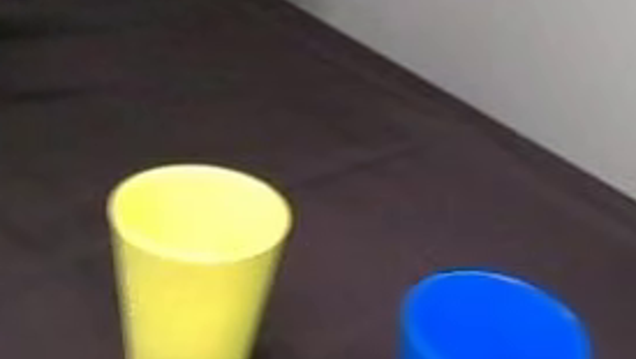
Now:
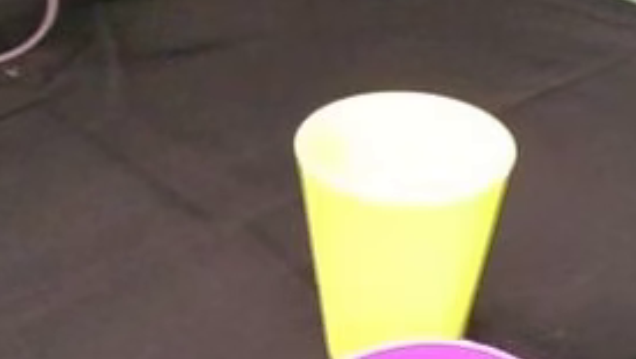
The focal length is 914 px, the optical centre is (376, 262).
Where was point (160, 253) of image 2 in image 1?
out of view
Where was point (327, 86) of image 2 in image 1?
[162, 142]
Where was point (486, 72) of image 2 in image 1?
[307, 143]
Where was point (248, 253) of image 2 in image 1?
[74, 285]
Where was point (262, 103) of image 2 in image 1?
[104, 151]
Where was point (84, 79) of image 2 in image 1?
out of view
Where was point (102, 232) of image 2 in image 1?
out of view
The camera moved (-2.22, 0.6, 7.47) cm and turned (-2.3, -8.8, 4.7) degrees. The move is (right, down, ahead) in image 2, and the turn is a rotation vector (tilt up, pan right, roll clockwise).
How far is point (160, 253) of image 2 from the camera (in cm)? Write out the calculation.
Same point in image 1: out of view, so can't triangulate
Estimated depth ≈ 35.7 cm
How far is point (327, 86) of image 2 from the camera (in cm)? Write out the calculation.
Same point in image 1: (162, 142)
Lens distortion: small
Corrected for the turn = (162, 142) rotated by (2.3, 8.8, -4.7) degrees = (295, 120)
Disparity in y = 120 − 86 = 34 px
Pixels from centre = 120 − 262 = -142 px
Depth = (focal length × move down − pixels from centre × move ahead) / disparity = (914 × 0.6 − (-142) × 7.47) / 34 = (548.4 − (-1060.74)) / 34 = 1609.14 / 34 = 47.3 cm
